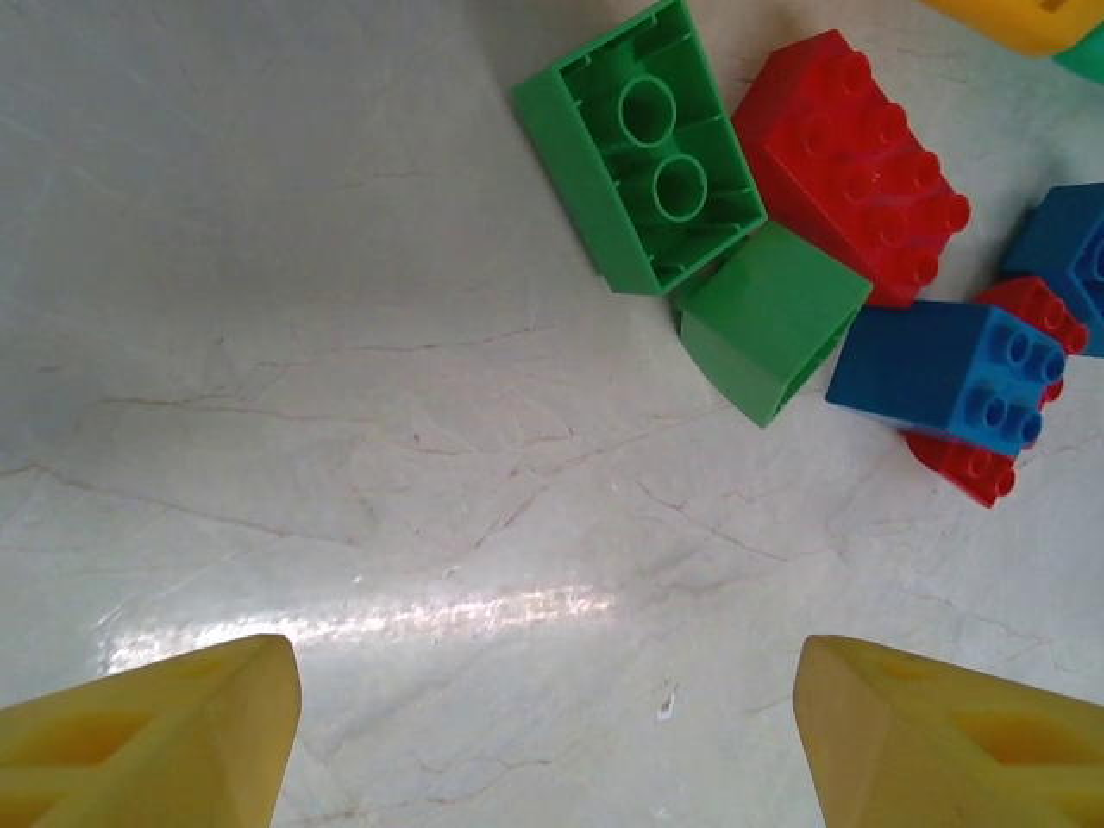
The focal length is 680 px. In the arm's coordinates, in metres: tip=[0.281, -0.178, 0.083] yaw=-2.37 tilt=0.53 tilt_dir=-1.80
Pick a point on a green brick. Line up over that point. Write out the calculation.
Green brick: pixel (627, 121)
Spot straight below the gripper: (414, 528)
Offset right in the picture ≈ 0.043 m
Offset up in the picture ≈ 0.085 m
Picture right, in the arm's axes = (cos(yaw), sin(yaw)) = (cos(-2.37), sin(-2.37)) = (-0.717, -0.697)
Picture up, in the arm's axes = (-sin(yaw), cos(yaw)) = (0.697, -0.717)
Move = offset right × picture right + offset up × picture up = 0.043 × (-0.717, -0.697) + 0.085 × (0.697, -0.717) = (0.028, -0.091) m
New position = tip + move = (0.281, -0.178) + (0.028, -0.091) = (0.309, -0.269) m
Length of the move = √(0.028² + (-0.091)²) = 0.095 m
Lined up before moving (within 0.02 m)? 0.095 ≥ 0.02, so no
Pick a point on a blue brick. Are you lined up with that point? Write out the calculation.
Blue brick: pixel (944, 370)
Spot straight below the gripper: (414, 528)
Offset right in the picture ≈ 0.122 m
Offset up in the picture ≈ 0.032 m
Picture right, in the arm's axes = (cos(yaw), sin(yaw)) = (cos(-2.37), sin(-2.37)) = (-0.717, -0.697)
Picture up, in the arm's axes = (-sin(yaw), cos(yaw)) = (0.697, -0.717)
Move = offset right × picture right + offset up × picture up = 0.122 × (-0.717, -0.697) + 0.032 × (0.697, -0.717) = (-0.065, -0.108) m
New position = tip + move = (0.281, -0.178) + (-0.065, -0.108) = (0.216, -0.286) m
Length of the move = √((-0.065)² + (-0.108)²) = 0.126 m
Lined up (within 0.02 m)? 0.126 ≥ 0.02, so no
